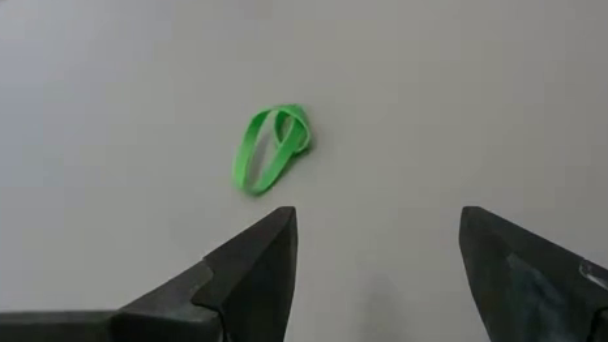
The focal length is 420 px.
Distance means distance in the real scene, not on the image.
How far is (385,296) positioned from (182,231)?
9.1 centimetres

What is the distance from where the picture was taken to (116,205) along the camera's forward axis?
202 mm

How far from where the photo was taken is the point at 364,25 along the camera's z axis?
0.738 ft

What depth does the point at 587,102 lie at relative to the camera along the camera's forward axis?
17.5 cm

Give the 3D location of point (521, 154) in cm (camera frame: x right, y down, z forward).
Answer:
(9.2, -0.7, 17.0)

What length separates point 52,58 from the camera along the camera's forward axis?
0.869 ft

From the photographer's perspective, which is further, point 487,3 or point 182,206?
point 487,3

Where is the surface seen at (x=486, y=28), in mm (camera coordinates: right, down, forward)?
(93, -73, 206)

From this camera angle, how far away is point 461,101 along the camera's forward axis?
0.189 m

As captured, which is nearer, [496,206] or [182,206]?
[496,206]

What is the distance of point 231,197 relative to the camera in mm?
190

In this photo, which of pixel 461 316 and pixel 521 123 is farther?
pixel 521 123

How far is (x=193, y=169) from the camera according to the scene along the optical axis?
0.202 meters

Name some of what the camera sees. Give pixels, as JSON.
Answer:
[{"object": "green band", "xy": [270, 149]}]

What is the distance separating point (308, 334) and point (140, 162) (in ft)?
0.382

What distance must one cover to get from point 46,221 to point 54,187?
1.8 cm

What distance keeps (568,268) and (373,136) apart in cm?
12.7

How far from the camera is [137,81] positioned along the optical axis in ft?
0.786
